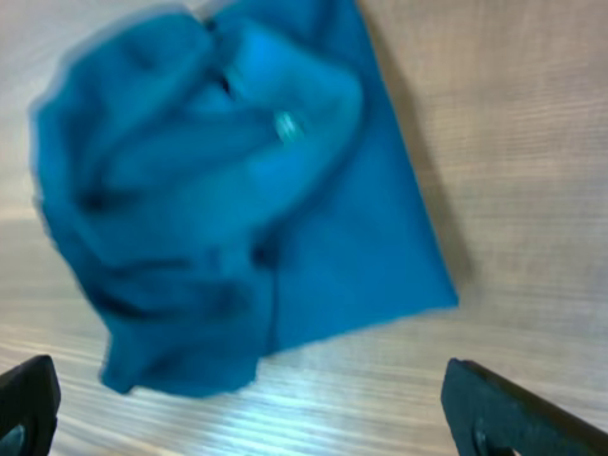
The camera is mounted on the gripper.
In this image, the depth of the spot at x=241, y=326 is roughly 11.0 in.
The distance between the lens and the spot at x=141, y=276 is 10.5 in.
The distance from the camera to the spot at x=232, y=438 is 13.2 in.
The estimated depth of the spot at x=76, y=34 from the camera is 13.7 in.
